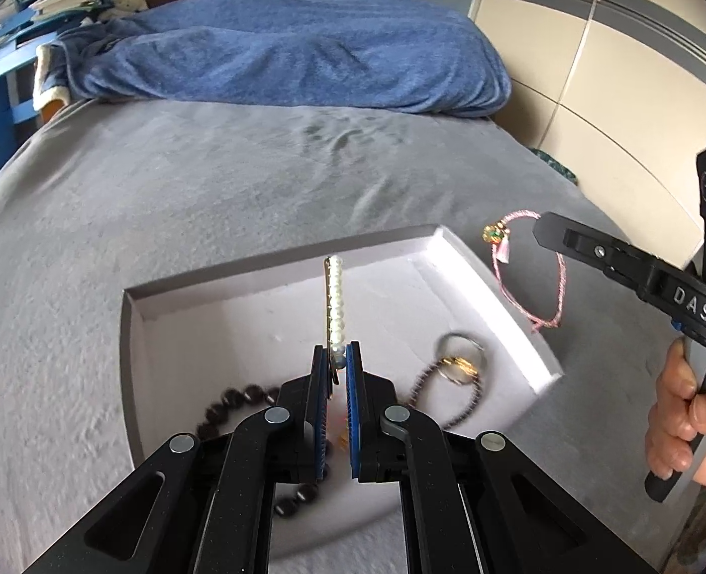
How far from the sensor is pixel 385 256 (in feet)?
0.952

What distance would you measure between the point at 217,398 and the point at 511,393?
22.5 centimetres

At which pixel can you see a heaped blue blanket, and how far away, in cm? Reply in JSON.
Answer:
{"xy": [287, 53], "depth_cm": 58.5}

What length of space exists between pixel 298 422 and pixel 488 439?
5.1cm

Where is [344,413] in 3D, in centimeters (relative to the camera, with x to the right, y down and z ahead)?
(-0.5, 8.3, 19.1)

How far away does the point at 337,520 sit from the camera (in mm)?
143

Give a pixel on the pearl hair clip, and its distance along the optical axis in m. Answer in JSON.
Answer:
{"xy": [335, 299], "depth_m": 0.135}

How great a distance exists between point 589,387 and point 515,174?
0.502m

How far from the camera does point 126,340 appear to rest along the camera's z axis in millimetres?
159

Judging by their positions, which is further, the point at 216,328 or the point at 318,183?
the point at 318,183

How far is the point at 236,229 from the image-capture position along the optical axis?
0.962 feet

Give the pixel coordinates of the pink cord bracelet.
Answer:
(533,273)

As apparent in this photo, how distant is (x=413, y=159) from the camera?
0.495 meters

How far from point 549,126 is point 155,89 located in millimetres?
1559

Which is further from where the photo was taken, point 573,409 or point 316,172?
point 316,172

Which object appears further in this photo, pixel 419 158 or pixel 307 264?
pixel 419 158

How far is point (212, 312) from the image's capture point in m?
0.220

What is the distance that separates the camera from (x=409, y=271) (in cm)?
29.2

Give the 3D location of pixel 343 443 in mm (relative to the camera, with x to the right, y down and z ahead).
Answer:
(-5, 98, 177)

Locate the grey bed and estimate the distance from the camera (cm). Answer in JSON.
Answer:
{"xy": [187, 187], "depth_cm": 32.2}

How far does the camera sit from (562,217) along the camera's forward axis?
131mm
